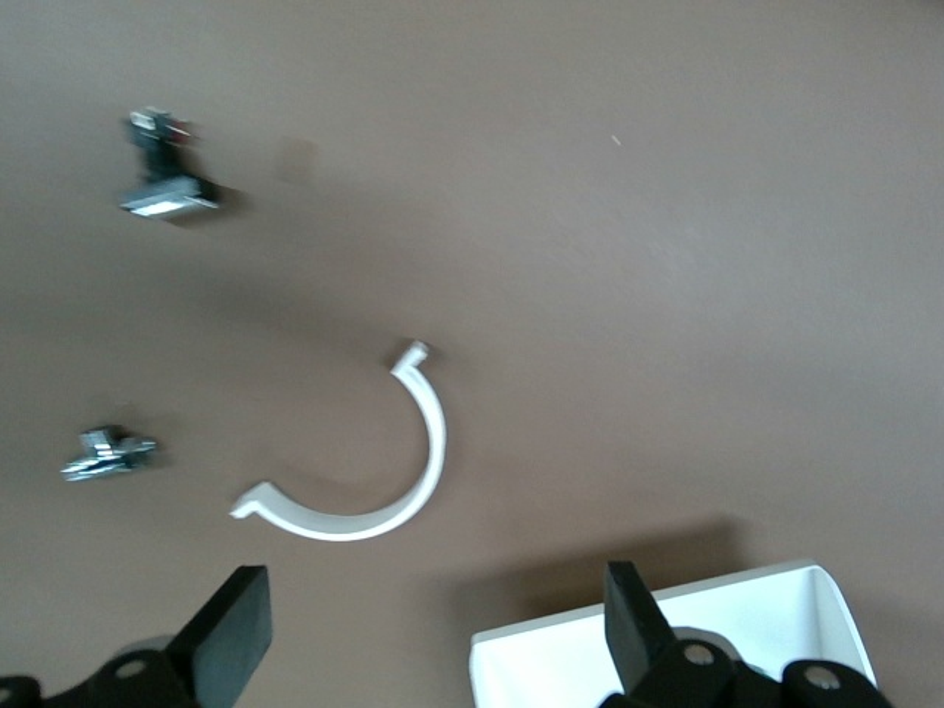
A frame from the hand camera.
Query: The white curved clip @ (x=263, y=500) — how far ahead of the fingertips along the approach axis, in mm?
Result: 265
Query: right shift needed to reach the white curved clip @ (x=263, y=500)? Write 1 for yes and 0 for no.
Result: 0
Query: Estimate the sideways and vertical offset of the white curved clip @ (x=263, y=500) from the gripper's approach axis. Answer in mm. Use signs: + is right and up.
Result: [-153, -68]
